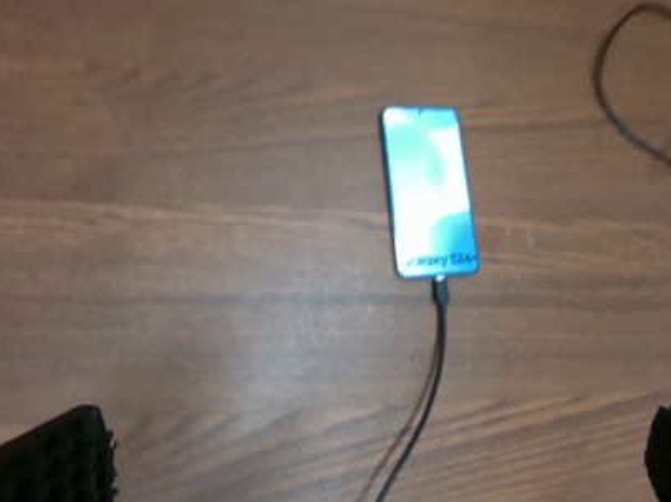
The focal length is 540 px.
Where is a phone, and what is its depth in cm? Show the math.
Position in the image: (431, 217)
Opposite edges: (421, 106), (438, 276)
Apparent size = √((438 − 421)² + (276 − 106)²) = 171 px
Physical size ≈ 15.8 cm
Distance from the camera = focal length × physical size ÷ apparent size = 540 × 15.8 ÷ 171 = 49.9 cm
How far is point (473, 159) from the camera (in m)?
0.508
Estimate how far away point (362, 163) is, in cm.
48.0
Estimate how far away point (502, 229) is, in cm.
49.9
